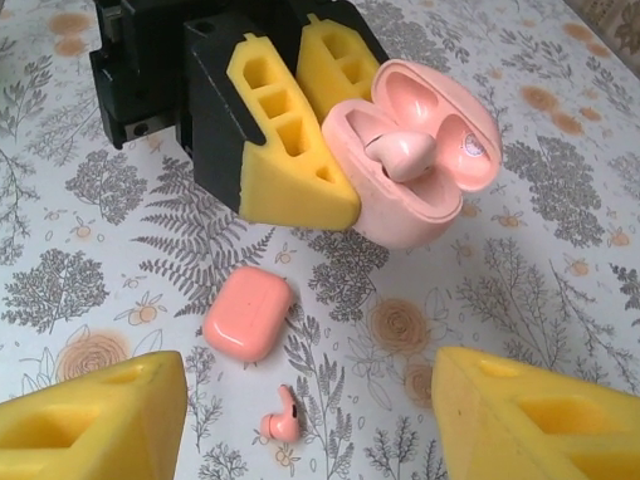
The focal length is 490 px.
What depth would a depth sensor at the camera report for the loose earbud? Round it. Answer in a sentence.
Along the camera's viewing axis, the loose earbud is 11 inches out.
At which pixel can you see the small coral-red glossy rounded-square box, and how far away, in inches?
(x=248, y=313), 12 inches
